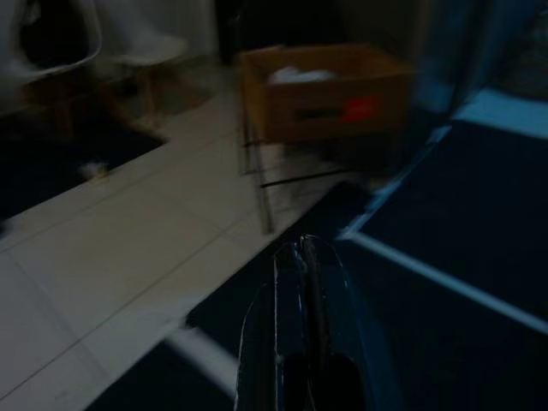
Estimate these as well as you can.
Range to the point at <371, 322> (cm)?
around 6.8 cm

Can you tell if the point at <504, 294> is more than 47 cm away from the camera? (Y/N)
Y

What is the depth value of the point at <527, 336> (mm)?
around 884 mm

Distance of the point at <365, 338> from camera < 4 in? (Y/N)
Y

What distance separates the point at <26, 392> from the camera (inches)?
around 34.6 in

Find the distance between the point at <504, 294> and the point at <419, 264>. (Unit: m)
around 0.233 m

